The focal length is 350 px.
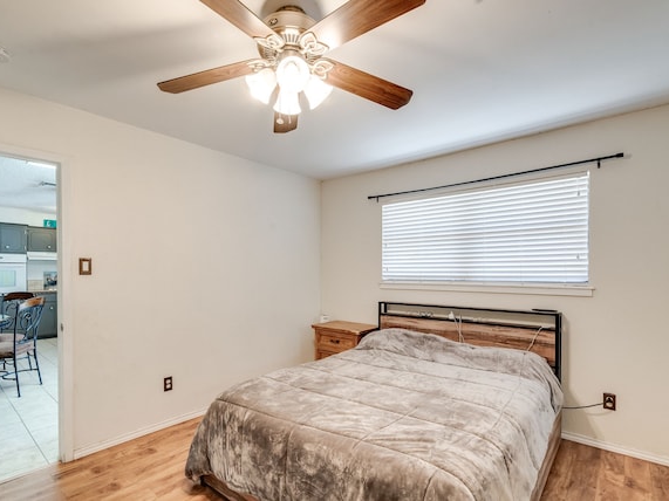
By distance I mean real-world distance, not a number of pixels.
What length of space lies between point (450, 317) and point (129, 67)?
123 inches

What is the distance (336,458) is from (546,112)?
2639 millimetres

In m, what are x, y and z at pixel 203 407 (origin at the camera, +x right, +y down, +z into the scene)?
(-1.21, 1.45, 3.22)

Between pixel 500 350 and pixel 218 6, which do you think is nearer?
pixel 218 6

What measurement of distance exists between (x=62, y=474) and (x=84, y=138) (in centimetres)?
227

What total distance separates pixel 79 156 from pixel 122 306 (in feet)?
3.74

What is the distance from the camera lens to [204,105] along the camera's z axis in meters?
2.40

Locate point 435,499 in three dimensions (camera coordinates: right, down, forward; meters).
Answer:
(0.36, 0.88, 1.27)

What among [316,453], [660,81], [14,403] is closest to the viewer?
[316,453]

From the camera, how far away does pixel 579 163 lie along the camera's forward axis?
2.78m

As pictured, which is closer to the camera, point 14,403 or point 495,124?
point 495,124

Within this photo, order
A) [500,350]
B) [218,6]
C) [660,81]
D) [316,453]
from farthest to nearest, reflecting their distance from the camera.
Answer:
[500,350]
[660,81]
[316,453]
[218,6]

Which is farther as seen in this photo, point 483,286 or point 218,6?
point 483,286

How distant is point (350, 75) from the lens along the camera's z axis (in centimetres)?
159

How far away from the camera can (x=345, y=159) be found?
362 centimetres

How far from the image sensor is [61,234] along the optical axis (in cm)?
238

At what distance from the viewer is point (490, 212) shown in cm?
325

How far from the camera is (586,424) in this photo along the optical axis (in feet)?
8.98

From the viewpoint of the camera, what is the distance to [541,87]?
2.23 m

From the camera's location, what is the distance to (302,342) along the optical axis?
4201mm

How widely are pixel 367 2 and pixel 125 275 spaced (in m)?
2.54

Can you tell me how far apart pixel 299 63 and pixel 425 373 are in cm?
214

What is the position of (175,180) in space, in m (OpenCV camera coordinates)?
(-1.38, -0.60, 3.02)
